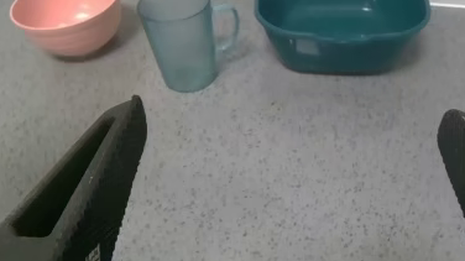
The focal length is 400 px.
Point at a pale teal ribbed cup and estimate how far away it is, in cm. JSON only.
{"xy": [181, 35], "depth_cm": 44.7}
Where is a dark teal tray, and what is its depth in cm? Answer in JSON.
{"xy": [343, 6], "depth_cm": 60.5}
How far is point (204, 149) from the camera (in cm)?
45.1
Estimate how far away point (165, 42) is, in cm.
45.3
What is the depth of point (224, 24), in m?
0.619
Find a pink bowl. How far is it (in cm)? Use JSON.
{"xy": [66, 12], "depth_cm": 59.9}
